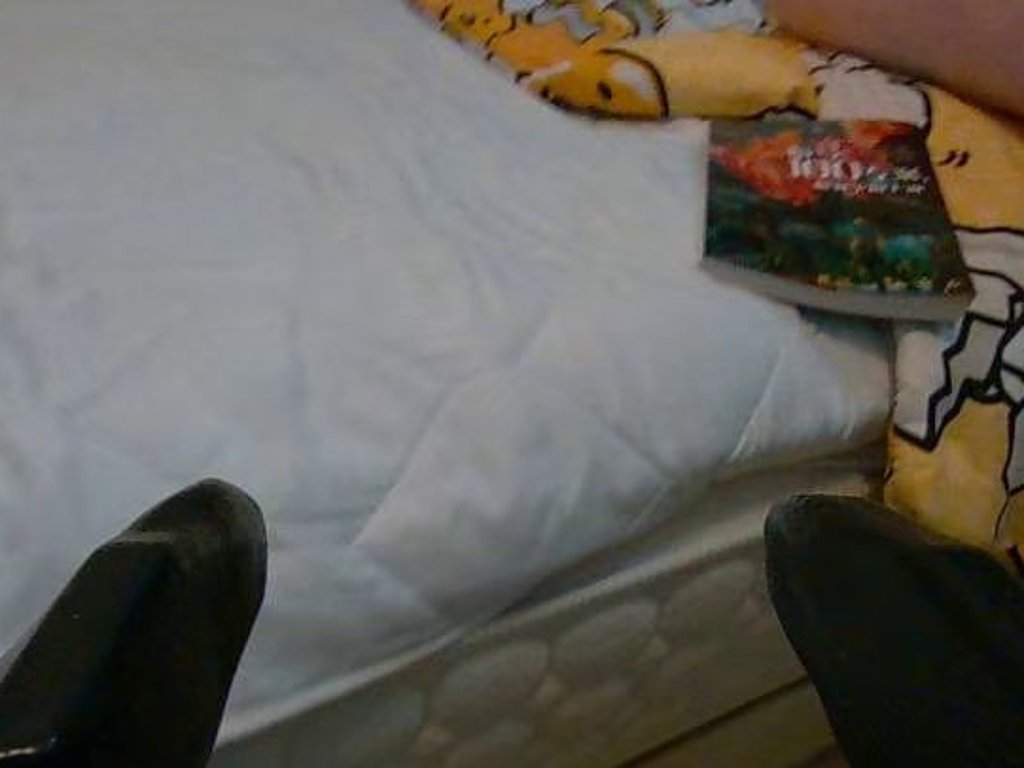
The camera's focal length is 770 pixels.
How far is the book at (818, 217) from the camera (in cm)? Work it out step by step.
Physical span: about 14.5 cm
Edges: (706, 213), (950, 222)
Span in pixels = sqrt((950 - 706)^2 + (222 - 213)^2) = 244 px
Depth = focal length * physical span / span in pixels = 770 * 14.5 / 244 = 45.8 cm
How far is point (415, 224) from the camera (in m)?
0.452
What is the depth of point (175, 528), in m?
0.084
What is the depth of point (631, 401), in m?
0.379
